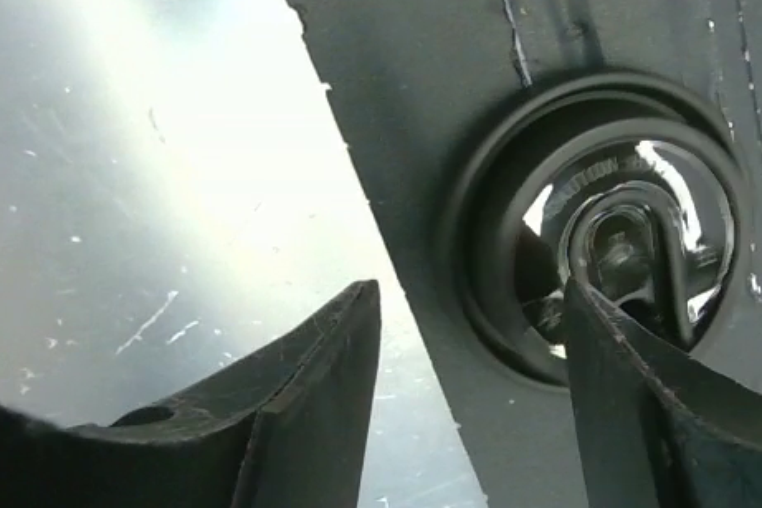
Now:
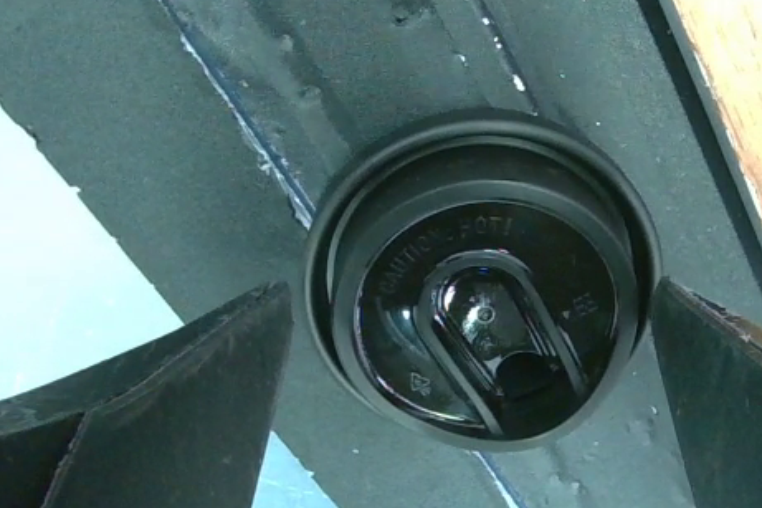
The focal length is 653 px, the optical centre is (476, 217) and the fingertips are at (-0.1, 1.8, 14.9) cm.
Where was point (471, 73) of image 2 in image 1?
[713, 38]
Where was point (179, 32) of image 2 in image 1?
out of view
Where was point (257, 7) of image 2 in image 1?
out of view
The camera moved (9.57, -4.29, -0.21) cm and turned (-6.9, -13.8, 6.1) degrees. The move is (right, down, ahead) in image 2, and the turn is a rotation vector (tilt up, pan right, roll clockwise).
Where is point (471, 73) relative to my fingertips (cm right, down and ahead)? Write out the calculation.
Match in image 1: (713, 38)
Lens distortion: small
Without the rotation = (713, 38) rotated by (6.9, 13.8, -6.1) degrees = (899, -119)
Parallax in x = 899 - 471 = 428 px
Pixels from centre = 899 - 476 = 423 px
Depth = (focal length * move right - pixels from centre * move ahead) / parallax = (653 * 9.57 - 423 * (-0.21)) / 428 = (6249.21 - (-88.83)) / 428 = 6338.04 / 428 = 14.8 cm
Right of the camera = (x - centre x) * depth / focal length = (471 - 476) * 14.8 / 653 = -0.1 cm
Down from the camera = (y - centre y) * depth / focal length = (73 - 217) * 14.8 / 653 = -3.3 cm
Offset = (right, down, depth) - fingertips = (-0.1, -3.3, 14.8) - (-0.1, 1.8, 14.9) = (0.0, -5.1, -0.1) cm
Would closing now pinch that exact spot? no
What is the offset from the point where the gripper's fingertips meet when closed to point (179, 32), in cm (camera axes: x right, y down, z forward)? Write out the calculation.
Match in image 1: out of view, so can't triangulate
Estimated depth ~ 14.2 cm
Right of the camera = (x - centre x) * depth / focal length = (179 - 476) * 14.2 / 653 = -6.5 cm
Down from the camera = (y - centre y) * depth / focal length = (32 - 217) * 14.2 / 653 = -4.0 cm
Offset = (right, down, depth) - fingertips = (-6.5, -4.0, 14.2) - (-0.1, 1.8, 14.9) = (-6.4, -5.8, -0.7) cm
Would closing now pinch that exact spot? no
